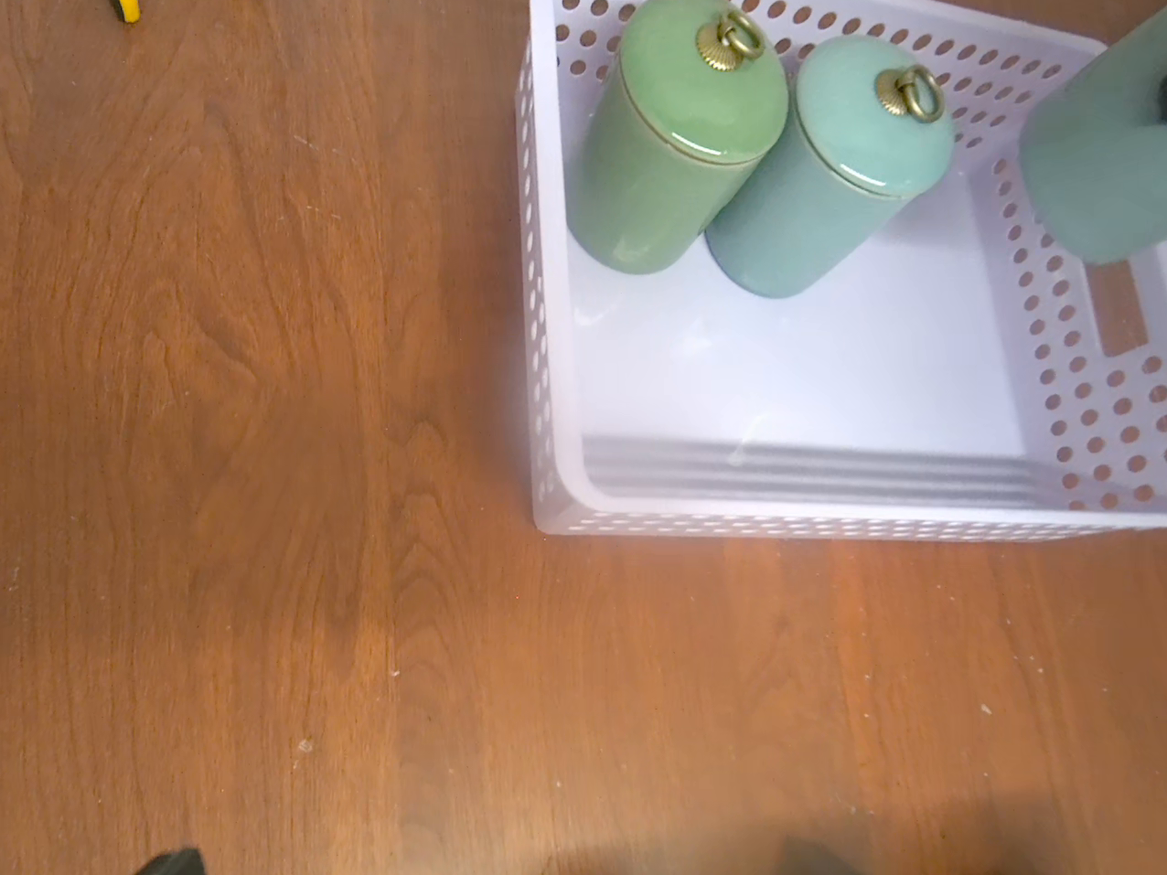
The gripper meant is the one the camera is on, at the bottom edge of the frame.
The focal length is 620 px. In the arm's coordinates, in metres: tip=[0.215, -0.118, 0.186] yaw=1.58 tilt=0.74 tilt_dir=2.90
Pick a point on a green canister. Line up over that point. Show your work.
Green canister: at (694, 105)
Going straight down, the gripper lands at: (405, 746)
Error right in the image: about 0.104 m
Error up in the image: about 0.242 m
Image right, in the arm's axes = (cos(yaw), sin(yaw)) = (cos(1.58), sin(1.58)) = (-0.009, 1.000)
Image up, in the arm's axes = (-sin(yaw), cos(yaw)) = (-1.000, -0.009)
Move = error right * image right + error up * image up = 0.104 * (-0.009, 1.000) + 0.242 * (-1.000, -0.009) = (-0.243, 0.102) m
New position = tip + move = (0.215, -0.118) + (-0.243, 0.102) = (-0.028, -0.016) m
Distance to move = sqrt((-0.243)^2 + 0.102^2) = 0.264 m
Lined up before moving (within 0.02 m)? 0.264 >= 0.02, so no
